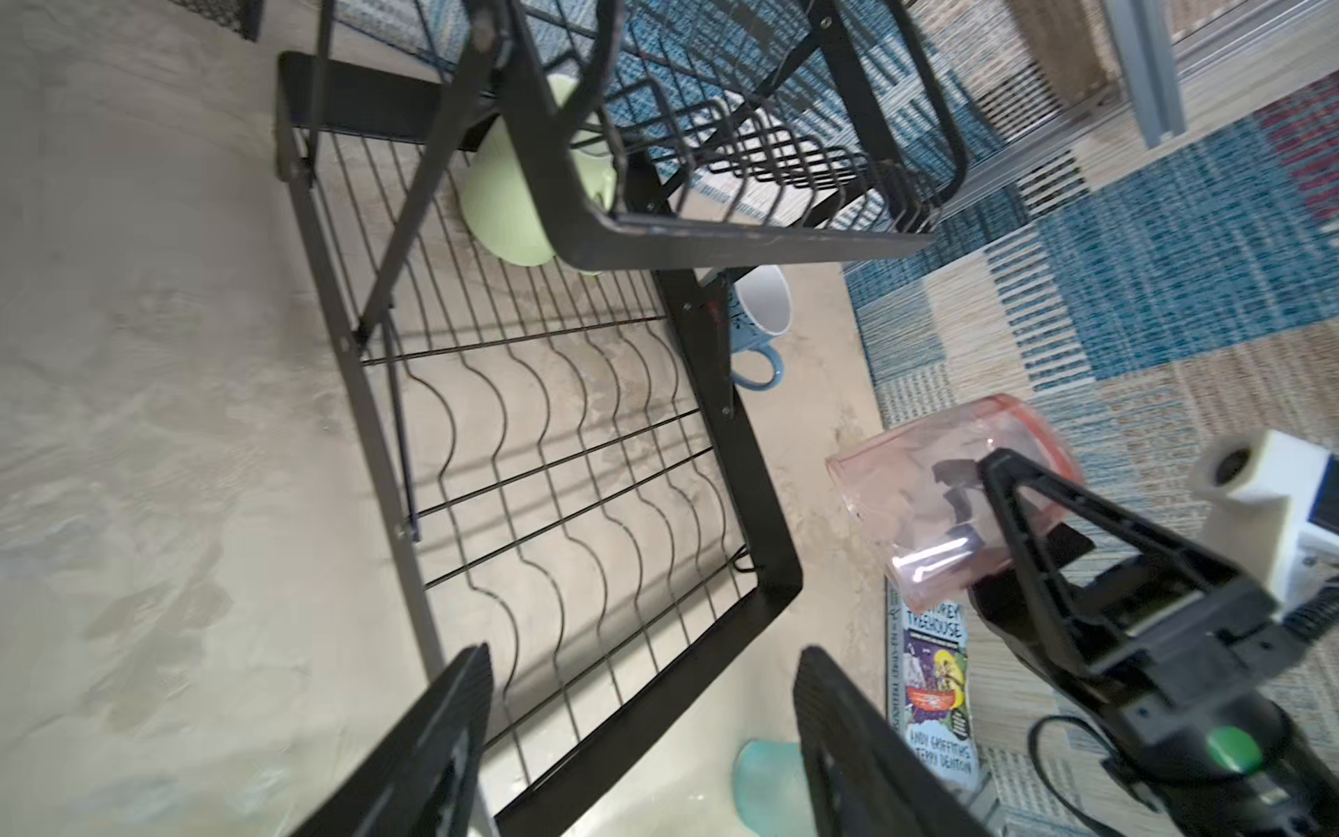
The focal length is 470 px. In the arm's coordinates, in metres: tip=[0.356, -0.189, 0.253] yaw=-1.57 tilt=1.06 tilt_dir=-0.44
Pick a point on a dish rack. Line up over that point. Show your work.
Dish rack: pixel (588, 533)
Going straight down, the gripper lands at: (395, 653)
Offset right in the image: about 0.115 m
Offset up in the image: about 0.075 m
Image right, in the arm's axes = (cos(yaw), sin(yaw)) = (cos(-1.57), sin(-1.57)) = (0.001, -1.000)
Image up, in the arm's axes = (-sin(yaw), cos(yaw)) = (1.000, 0.001)
Move = offset right * image right + offset up * image up = 0.115 * (0.001, -1.000) + 0.075 * (1.000, 0.001) = (0.075, -0.115) m
New position = tip + move = (0.356, -0.189) + (0.075, -0.115) = (0.431, -0.304) m
Distance to move = sqrt(0.075^2 + (-0.115)^2) = 0.137 m
Lined up to begin with (within 0.02 m)? 0.137 >= 0.02, so no
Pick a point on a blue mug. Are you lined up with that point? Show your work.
Blue mug: pixel (755, 326)
Going straight down, the gripper lands at: (395, 653)
Offset right in the image: about 0.213 m
Offset up in the image: about 0.234 m
Image right, in the arm's axes = (cos(yaw), sin(yaw)) = (cos(-1.57), sin(-1.57)) = (0.001, -1.000)
Image up, in the arm's axes = (-sin(yaw), cos(yaw)) = (1.000, 0.001)
Move = offset right * image right + offset up * image up = 0.213 * (0.001, -1.000) + 0.234 * (1.000, 0.001) = (0.234, -0.213) m
New position = tip + move = (0.356, -0.189) + (0.234, -0.213) = (0.590, -0.402) m
Distance to move = sqrt(0.234^2 + (-0.213)^2) = 0.316 m
Lined up (within 0.02 m)? 0.316 >= 0.02, so no
